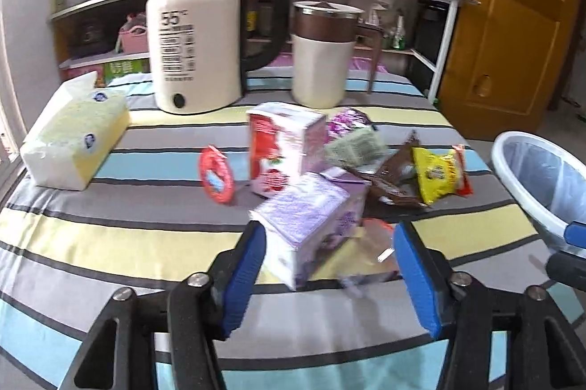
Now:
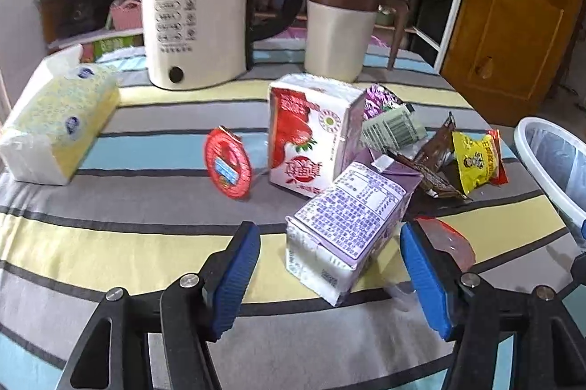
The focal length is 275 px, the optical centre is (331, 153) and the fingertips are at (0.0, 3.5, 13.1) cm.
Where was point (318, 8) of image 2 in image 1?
[301, 41]
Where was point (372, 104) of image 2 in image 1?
[343, 125]
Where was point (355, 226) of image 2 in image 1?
[300, 219]
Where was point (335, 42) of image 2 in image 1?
[317, 70]
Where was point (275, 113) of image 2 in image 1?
[252, 134]
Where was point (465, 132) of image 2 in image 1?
[428, 147]
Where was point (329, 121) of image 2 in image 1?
[292, 140]
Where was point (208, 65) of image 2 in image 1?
[206, 92]
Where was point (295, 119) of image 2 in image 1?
[266, 139]
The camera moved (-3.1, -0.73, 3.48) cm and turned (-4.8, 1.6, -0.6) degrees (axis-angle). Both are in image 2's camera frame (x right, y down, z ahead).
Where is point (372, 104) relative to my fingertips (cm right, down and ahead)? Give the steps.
In image 1: (343, 125)
Lens distortion: small
Without the rotation = (343, 125) rotated by (4.8, -1.6, 0.6) degrees = (336, 102)
Shift in x = 336 − 372 = -36 px
Pixels from centre = 336 − 331 = 5 px
Depth = (focal length × move right − pixels from centre × move ahead) / shift = (275 × (-3.1) − 5 × 3.48) / (-36) = (-852.5 − 17.4) / (-36) = -869.9 / (-36) = 24.2 cm
Right of the camera ≈ 3.7 cm
Down from the camera ≈ -4.4 cm
Offset = (right, down, depth) − fingertips = (3.7, -4.4, 24.2) − (0.0, 3.5, 13.1) = (3.7, -7.9, 11.1) cm
Between the fingers? no
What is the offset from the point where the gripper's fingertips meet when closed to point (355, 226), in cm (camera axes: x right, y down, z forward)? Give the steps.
In image 1: (300, 219)
Lens distortion: small
Without the rotation = (300, 219) rotated by (4.8, -1.6, 0.6) degrees = (292, 195)
Shift in x = 292 − 355 = -63 px
Pixels from centre = 292 − 331 = -39 px
Depth = (focal length × move right − pixels from centre × move ahead) / shift = (275 × (-3.1) − (-39) × 3.48) / (-63) = (-852.5 − (-135.72)) / (-63) = -716.78 / (-63) = 11.4 cm
Right of the camera = (x − centre x) × depth / focal length = (355 − 331) × 11.4 / 275 = 1.0 cm
Down from the camera = (y − centre y) × depth / focal length = (226 − 153) × 11.4 / 275 = 3.0 cm
Offset = (right, down, depth) − fingertips = (1.0, 3.0, 11.4) − (0.0, 3.5, 13.1) = (1.0, -0.5, -1.7) cm
Between the fingers? yes
